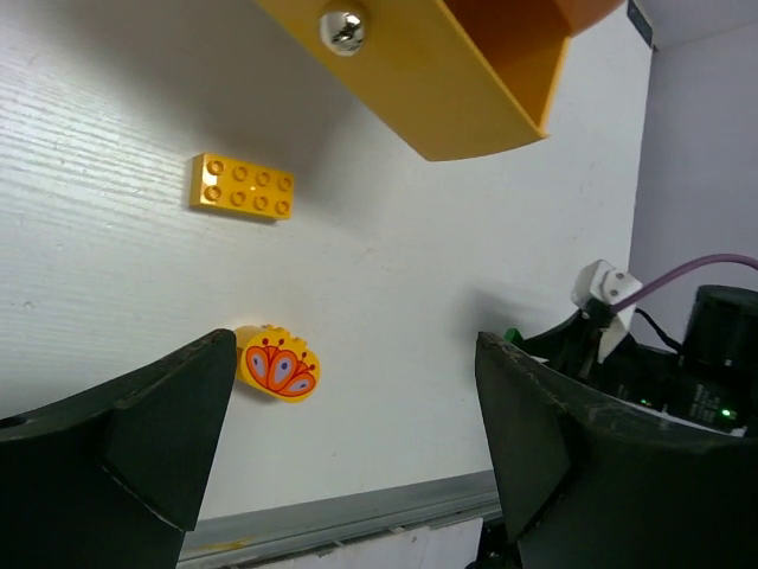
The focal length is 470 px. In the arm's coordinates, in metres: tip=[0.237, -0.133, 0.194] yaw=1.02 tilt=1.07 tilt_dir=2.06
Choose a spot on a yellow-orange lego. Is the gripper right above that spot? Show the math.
Yellow-orange lego: pixel (277, 364)
Where the gripper would land: (158, 308)
Offset right in the picture ≈ 0.066 m
Offset up in the picture ≈ -0.038 m
Picture right, in the arm's axes = (cos(yaw), sin(yaw)) = (cos(1.02), sin(1.02)) = (0.523, 0.852)
Picture up, in the arm's axes = (-sin(yaw), cos(yaw)) = (-0.852, 0.523)
Move = offset right × picture right + offset up × picture up = 0.066 × (0.523, 0.852) + (-0.038) × (-0.852, 0.523) = (0.067, 0.036) m
Goal = tip + move = (0.237, -0.133) + (0.067, 0.036) = (0.304, -0.097) m
Distance to move = √(0.067² + 0.036²) = 0.076 m
Lined up (within 0.02 m)? 0.076 ≥ 0.02, so no
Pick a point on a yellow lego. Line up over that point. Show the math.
Yellow lego: pixel (227, 184)
Where the gripper would land: (158, 308)
Offset right in the picture ≈ 0.035 m
Offset up in the picture ≈ 0.078 m
Picture right, in the arm's axes = (cos(yaw), sin(yaw)) = (cos(1.02), sin(1.02)) = (0.523, 0.852)
Picture up, in the arm's axes = (-sin(yaw), cos(yaw)) = (-0.852, 0.523)
Move = offset right × picture right + offset up × picture up = 0.035 × (0.523, 0.852) + 0.078 × (-0.852, 0.523) = (-0.048, 0.071) m
Goal = tip + move = (0.237, -0.133) + (-0.048, 0.071) = (0.189, -0.062) m
Distance to move = √((-0.048)² + 0.071²) = 0.086 m
Lined up to begin with (within 0.02 m)? 0.086 ≥ 0.02, so no
